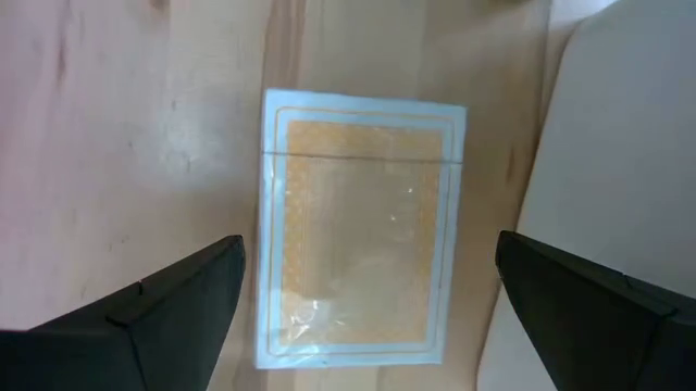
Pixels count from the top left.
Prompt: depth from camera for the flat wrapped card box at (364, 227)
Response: Somewhere near 0.120 metres.

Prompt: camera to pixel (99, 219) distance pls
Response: It's about 0.124 metres away.

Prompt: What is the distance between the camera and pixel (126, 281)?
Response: I'd estimate 0.128 metres.

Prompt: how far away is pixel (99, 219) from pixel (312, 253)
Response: The distance is about 0.077 metres.

